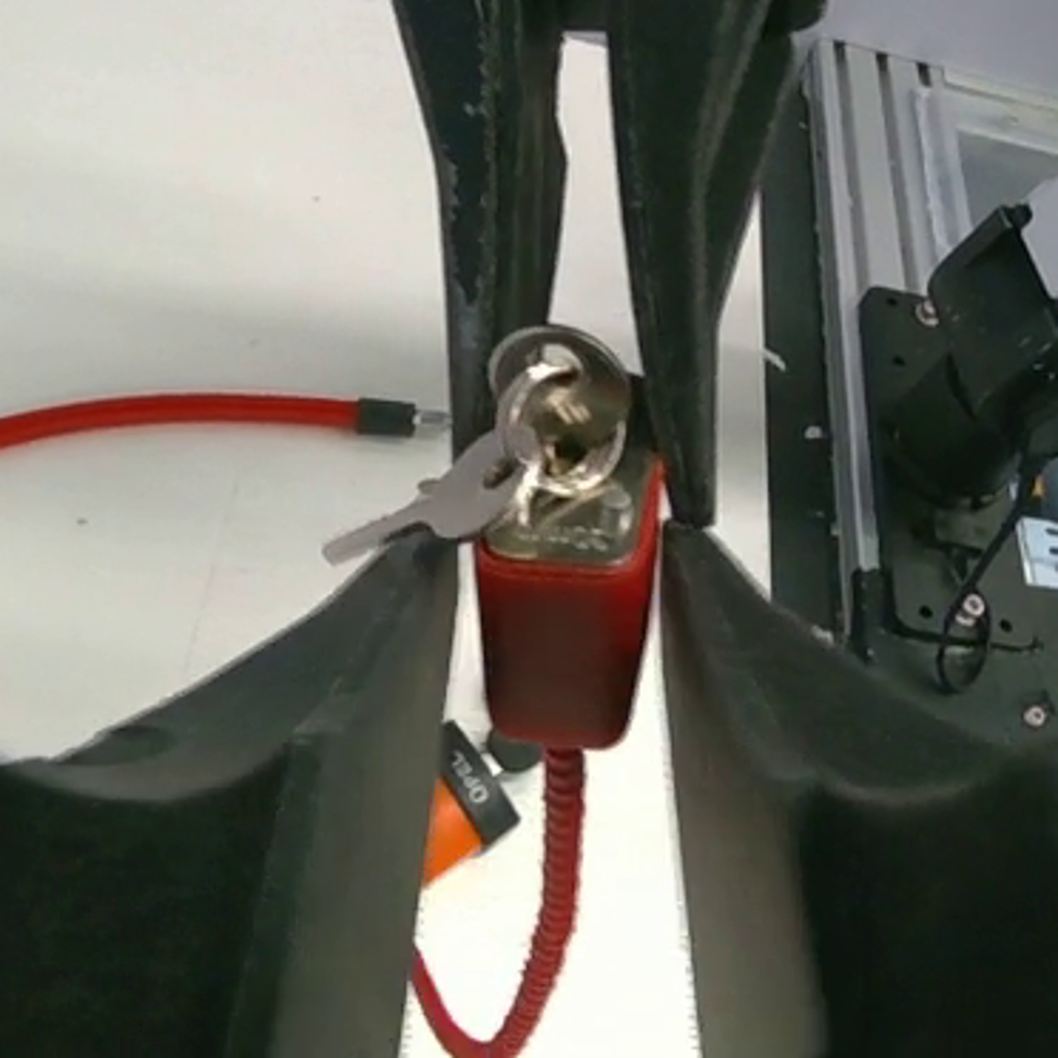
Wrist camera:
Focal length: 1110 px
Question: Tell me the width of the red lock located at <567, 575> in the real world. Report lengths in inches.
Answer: The red lock located at <567, 575>: about 0.7 inches.

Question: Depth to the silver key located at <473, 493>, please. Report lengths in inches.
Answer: It's 4.5 inches away.

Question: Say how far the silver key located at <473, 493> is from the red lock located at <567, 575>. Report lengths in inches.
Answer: Around 0.5 inches, point to point.

